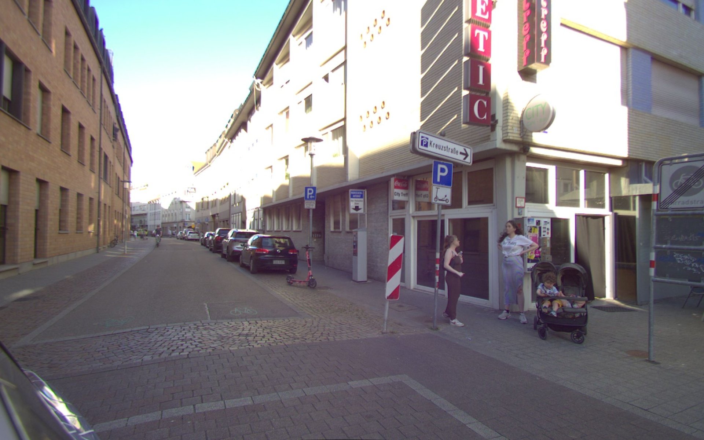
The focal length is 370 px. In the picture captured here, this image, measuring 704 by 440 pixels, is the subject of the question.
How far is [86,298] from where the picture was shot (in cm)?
822

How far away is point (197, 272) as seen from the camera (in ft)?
43.5

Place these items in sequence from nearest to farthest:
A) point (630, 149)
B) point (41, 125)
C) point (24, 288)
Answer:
1. point (630, 149)
2. point (24, 288)
3. point (41, 125)

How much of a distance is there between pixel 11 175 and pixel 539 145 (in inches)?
645

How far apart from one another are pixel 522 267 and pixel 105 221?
31631 mm

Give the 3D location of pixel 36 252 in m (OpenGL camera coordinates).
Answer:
(-12.92, -1.36, -15.25)

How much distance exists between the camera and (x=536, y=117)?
6514mm

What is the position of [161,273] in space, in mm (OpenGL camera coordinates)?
(-6368, -1837, -12570)

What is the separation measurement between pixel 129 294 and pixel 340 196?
28.4 ft

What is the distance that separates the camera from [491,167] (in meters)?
7.96

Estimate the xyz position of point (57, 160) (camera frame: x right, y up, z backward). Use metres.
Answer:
(-12.96, 2.54, -16.39)

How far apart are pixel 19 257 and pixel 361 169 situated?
12379 mm

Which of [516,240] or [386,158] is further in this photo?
[386,158]

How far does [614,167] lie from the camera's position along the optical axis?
28.3ft

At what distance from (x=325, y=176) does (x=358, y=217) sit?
273 cm

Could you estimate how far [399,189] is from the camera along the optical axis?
32.7ft

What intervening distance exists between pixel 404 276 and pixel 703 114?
9.05 meters

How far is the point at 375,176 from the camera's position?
35.9 feet

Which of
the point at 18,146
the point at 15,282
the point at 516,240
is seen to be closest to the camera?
the point at 516,240

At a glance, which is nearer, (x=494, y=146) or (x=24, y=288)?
(x=494, y=146)

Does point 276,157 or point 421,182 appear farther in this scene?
point 276,157

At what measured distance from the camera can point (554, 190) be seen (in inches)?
307

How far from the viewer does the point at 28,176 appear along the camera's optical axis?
13430 millimetres
